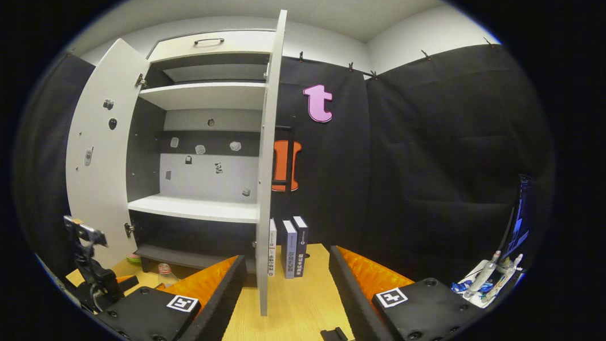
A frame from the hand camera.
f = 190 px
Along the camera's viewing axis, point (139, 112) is 41.4 cm out.
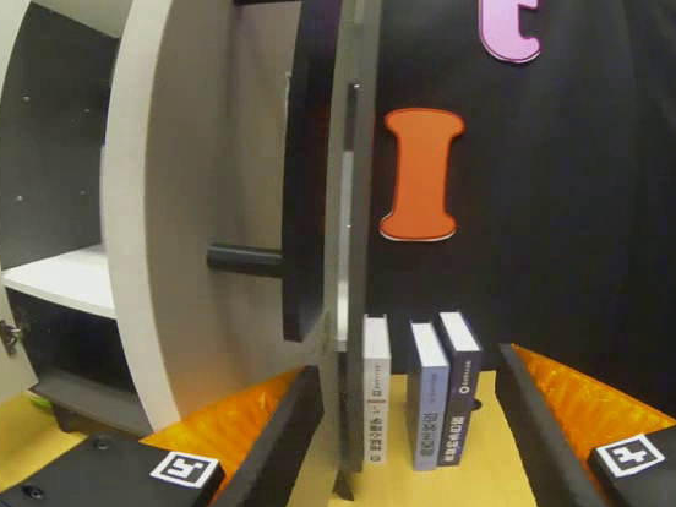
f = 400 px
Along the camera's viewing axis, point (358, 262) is 31.2 cm out.
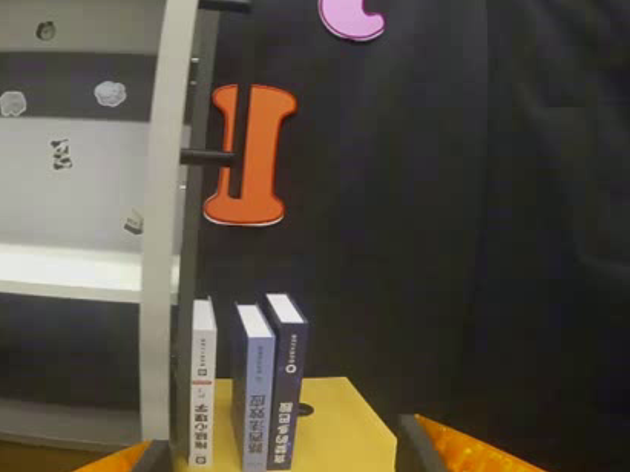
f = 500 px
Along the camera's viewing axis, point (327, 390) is 95.7 cm out.
